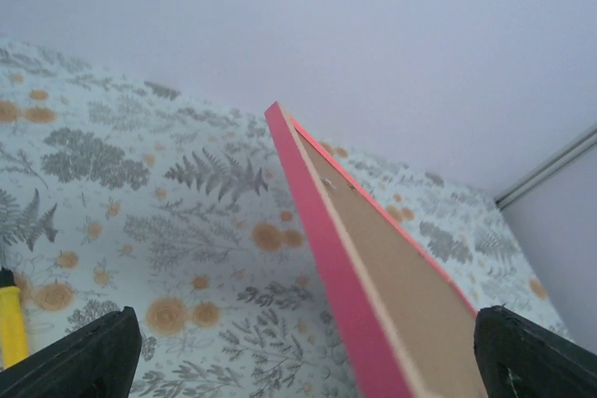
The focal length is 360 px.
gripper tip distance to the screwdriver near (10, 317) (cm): 33
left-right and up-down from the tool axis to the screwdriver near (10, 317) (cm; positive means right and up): -25, -15
